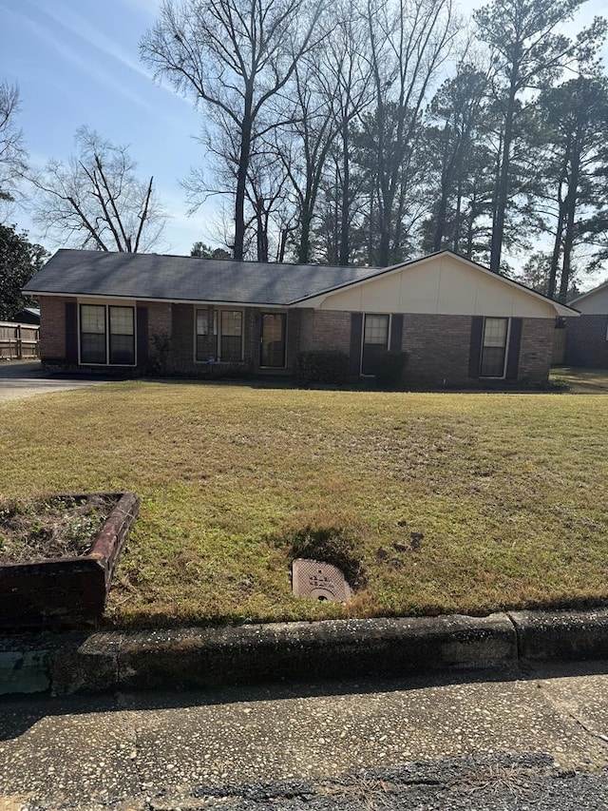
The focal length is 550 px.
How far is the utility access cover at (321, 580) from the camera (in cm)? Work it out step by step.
Endpoints: (291, 581), (350, 587)
Real size ≈ 38.8 cm
Apparent size = √((350 − 291)² + (587 − 581)²) = 59 px
Depth = focal length × real size ÷ apparent size = 550 × 38.8 ÷ 59 = 361.7 cm
